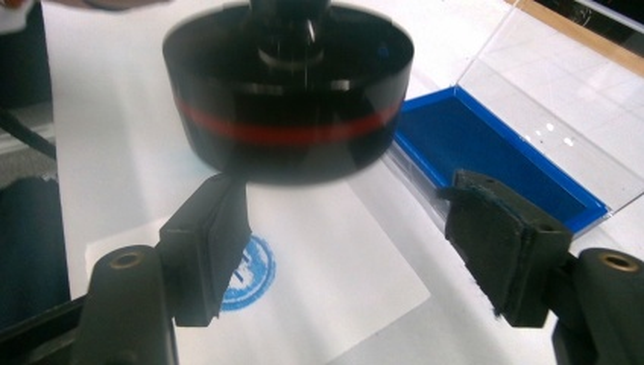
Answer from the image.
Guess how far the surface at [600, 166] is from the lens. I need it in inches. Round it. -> about 9 in
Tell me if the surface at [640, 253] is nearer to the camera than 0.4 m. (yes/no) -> yes
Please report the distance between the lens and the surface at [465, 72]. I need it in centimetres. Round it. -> about 30 cm
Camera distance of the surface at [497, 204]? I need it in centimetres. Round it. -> about 8 cm
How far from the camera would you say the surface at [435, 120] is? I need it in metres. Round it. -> about 0.23 m
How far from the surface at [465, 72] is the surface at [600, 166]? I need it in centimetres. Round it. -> about 13 cm
